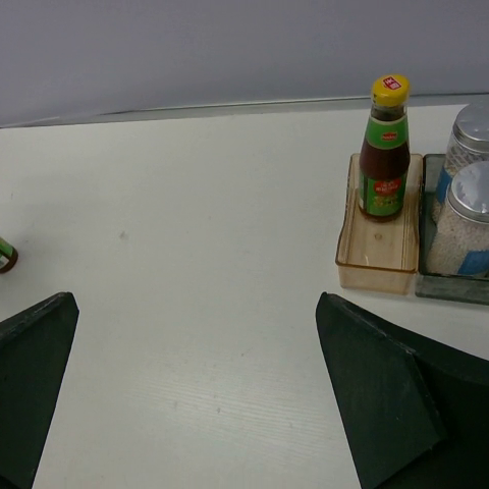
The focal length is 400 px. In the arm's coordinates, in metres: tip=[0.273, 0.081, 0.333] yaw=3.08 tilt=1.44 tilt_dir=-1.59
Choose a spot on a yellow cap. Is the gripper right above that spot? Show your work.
Yellow cap: pixel (391, 89)
Spot straight below the gripper: (295, 429)
Offset right in the picture ~ 0.142 m
Offset up in the picture ~ 0.251 m
Picture right, in the arm's axes = (cos(yaw), sin(yaw)) = (cos(3.08), sin(3.08)) = (-0.998, 0.062)
Picture up, in the arm's axes = (-sin(yaw), cos(yaw)) = (-0.062, -0.998)
Move = offset right * picture right + offset up * picture up = 0.142 * (-0.998, 0.062) + 0.251 * (-0.062, -0.998) = (-0.157, -0.242) m
New position = tip + move = (0.273, 0.081) + (-0.157, -0.242) = (0.116, -0.161) m
Length of the move = sqrt((-0.157)**2 + (-0.242)**2) = 0.288 m
Lined up (within 0.02 m)? 0.288 >= 0.02, so no
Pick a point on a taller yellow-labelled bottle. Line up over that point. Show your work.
Taller yellow-labelled bottle: pixel (384, 160)
Spot straight below the gripper: (295, 429)
Offset right in the picture ~ 0.137 m
Offset up in the picture ~ 0.237 m
Picture right, in the arm's axes = (cos(yaw), sin(yaw)) = (cos(3.08), sin(3.08)) = (-0.998, 0.062)
Picture up, in the arm's axes = (-sin(yaw), cos(yaw)) = (-0.062, -0.998)
Move = offset right * picture right + offset up * picture up = 0.137 * (-0.998, 0.062) + 0.237 * (-0.062, -0.998) = (-0.151, -0.228) m
New position = tip + move = (0.273, 0.081) + (-0.151, -0.228) = (0.122, -0.147) m
Length of the move = sqrt((-0.151)**2 + (-0.228)**2) = 0.273 m
Lined up already (within 0.02 m)? 0.273 >= 0.02, so no
